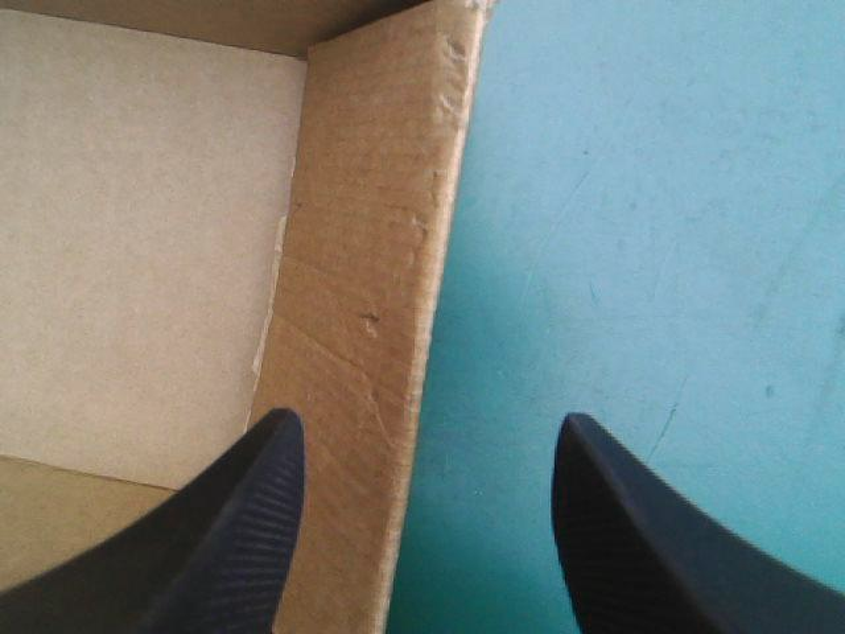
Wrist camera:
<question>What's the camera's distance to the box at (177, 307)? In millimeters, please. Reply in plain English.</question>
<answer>The range from the camera to the box is 252 mm.</answer>
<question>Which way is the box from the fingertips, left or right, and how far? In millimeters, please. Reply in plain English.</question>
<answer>The arm's lateral step to align the jaws with the box is 96 mm to the left.</answer>
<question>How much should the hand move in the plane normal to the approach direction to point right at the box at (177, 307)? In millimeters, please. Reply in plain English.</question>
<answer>The sideways and vertical offset from the gripper's axis to the box at (177, 307) is 96 mm to the left and 23 mm down.</answer>
